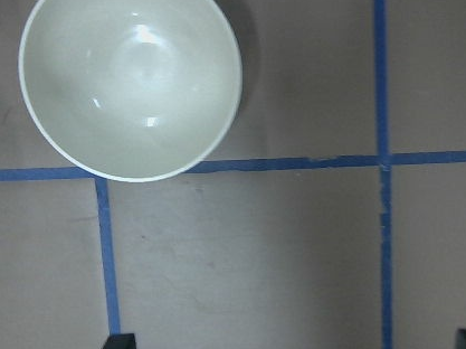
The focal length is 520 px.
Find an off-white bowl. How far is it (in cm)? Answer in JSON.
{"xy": [131, 62], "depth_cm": 41.8}
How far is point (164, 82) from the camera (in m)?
0.421
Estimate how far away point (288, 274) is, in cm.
45.2
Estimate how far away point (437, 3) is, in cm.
41.7
